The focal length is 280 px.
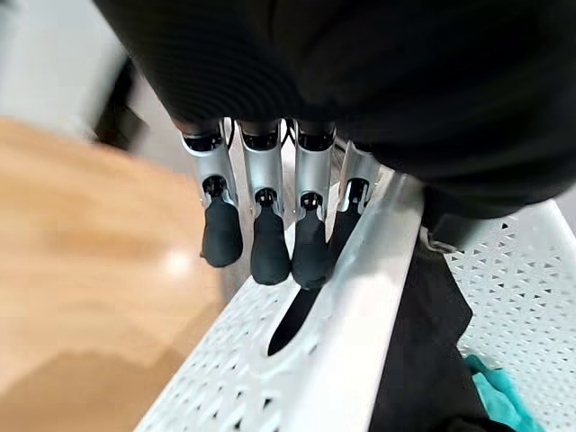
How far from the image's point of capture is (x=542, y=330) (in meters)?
0.249

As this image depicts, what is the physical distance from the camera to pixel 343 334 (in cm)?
7.1

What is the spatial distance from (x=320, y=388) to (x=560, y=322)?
11.12 inches

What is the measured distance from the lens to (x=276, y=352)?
95 millimetres

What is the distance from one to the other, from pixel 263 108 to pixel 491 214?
0.071 meters

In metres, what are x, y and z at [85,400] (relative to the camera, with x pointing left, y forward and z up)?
(0.188, 0.253, -0.150)

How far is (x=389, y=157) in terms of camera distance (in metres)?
0.069

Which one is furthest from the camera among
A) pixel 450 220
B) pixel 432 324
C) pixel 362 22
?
pixel 432 324

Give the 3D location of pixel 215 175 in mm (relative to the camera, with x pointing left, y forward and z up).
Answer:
(32, 113, 24)

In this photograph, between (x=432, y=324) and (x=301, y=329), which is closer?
(x=301, y=329)

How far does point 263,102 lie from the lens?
71 millimetres

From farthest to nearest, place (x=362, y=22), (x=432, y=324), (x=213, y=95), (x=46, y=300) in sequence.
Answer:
(x=46, y=300) → (x=432, y=324) → (x=213, y=95) → (x=362, y=22)

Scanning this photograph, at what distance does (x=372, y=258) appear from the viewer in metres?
0.088

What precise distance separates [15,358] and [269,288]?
0.251 metres

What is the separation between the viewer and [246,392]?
90 millimetres

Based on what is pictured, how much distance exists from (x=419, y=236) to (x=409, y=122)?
0.217ft

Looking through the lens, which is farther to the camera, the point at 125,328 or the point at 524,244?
the point at 125,328

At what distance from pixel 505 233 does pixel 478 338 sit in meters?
0.131

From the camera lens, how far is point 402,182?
0.113 meters

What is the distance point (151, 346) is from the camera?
12.35 inches

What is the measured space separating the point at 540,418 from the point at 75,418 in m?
0.463

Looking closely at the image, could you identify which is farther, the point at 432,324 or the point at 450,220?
the point at 432,324

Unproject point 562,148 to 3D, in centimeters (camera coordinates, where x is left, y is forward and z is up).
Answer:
(-5.0, 5.1, 1.6)
